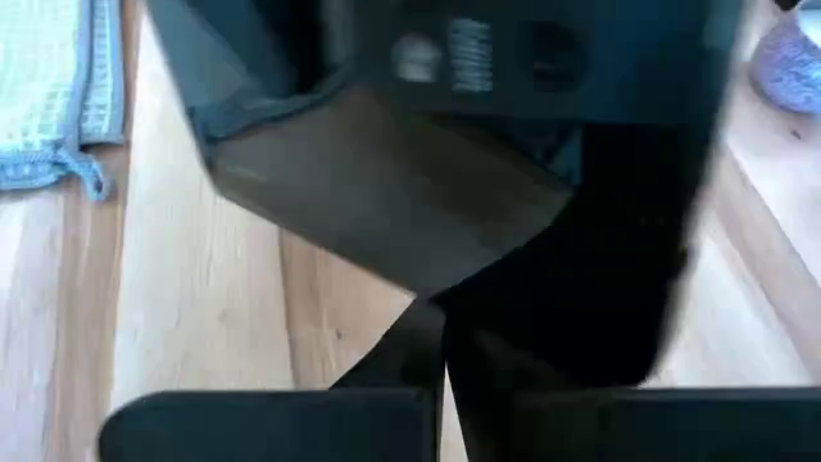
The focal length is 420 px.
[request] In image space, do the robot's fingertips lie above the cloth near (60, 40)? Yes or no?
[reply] No.
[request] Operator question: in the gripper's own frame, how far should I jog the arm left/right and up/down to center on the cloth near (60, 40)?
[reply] 20.5cm to the left, 7.4cm up.
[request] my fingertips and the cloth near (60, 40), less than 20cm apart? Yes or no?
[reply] No.
